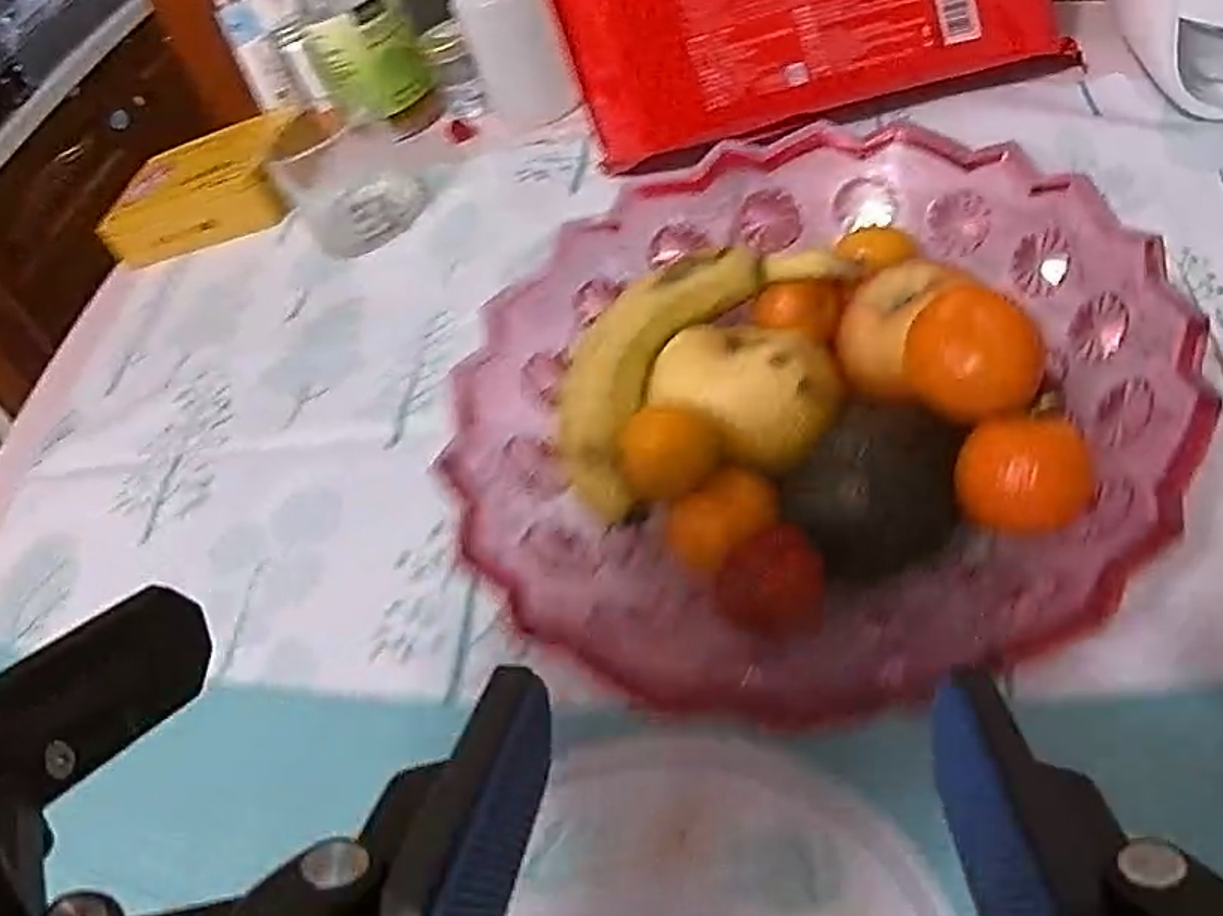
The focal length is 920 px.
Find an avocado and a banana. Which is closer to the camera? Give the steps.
Avocado: at (872, 502), depth ≈ 29.6 cm
Banana: at (615, 354), depth ≈ 34.6 cm
Compare the depths: 29.6 < 34.6
Closer to the camera: avocado
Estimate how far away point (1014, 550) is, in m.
0.296
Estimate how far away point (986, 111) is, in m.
0.499
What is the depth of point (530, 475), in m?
0.332
